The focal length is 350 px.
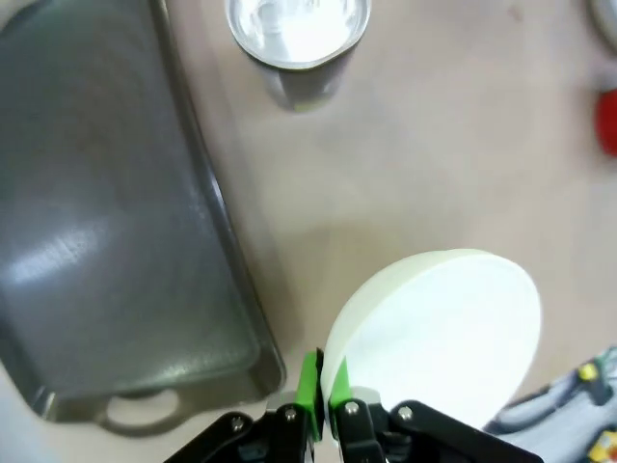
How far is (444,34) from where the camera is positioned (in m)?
0.213

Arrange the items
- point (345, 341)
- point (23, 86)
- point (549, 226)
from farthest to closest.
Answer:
point (549, 226) > point (23, 86) > point (345, 341)

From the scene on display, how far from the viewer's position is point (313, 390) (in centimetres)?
11.2

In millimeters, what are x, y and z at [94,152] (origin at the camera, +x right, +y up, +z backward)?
(-141, 59, -206)

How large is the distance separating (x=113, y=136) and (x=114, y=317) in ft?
0.438

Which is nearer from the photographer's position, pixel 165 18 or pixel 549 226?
pixel 165 18

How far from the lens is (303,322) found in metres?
0.260

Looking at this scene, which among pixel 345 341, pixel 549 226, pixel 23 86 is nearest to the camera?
pixel 345 341

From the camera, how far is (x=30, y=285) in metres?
0.221

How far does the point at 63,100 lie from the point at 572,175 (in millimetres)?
431

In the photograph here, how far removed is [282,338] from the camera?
26.0 cm

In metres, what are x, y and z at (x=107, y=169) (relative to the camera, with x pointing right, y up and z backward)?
(-0.132, 0.048, -0.211)

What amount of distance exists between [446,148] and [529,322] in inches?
5.73

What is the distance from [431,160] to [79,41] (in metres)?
0.270

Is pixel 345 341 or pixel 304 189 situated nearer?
pixel 345 341

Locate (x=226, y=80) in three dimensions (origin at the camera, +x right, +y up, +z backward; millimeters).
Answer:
(-49, 104, -210)

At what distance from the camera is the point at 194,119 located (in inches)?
8.18

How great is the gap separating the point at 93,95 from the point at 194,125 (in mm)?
79

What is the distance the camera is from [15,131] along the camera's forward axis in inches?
7.51

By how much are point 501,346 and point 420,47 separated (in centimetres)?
20.2

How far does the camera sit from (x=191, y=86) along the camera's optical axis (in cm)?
20.7

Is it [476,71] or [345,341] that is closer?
[345,341]

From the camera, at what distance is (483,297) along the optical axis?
13.5 centimetres
